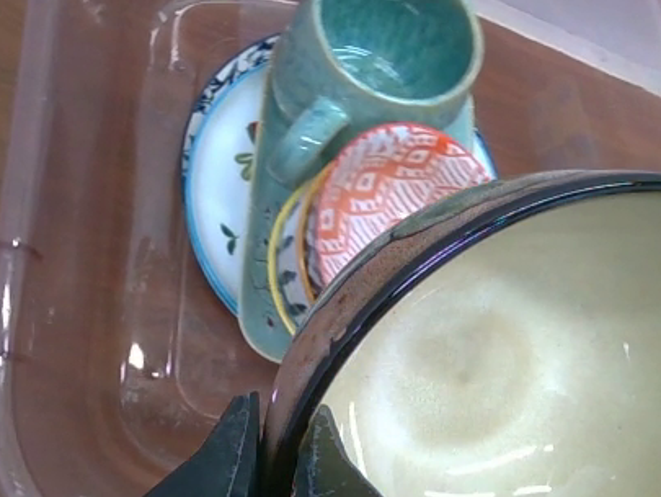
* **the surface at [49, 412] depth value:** 374 millimeters
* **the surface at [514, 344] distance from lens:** 173 millimeters
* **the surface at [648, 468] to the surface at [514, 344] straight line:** 48 millimeters
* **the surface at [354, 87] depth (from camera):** 309 millimeters
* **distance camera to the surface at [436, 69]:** 375 millimeters
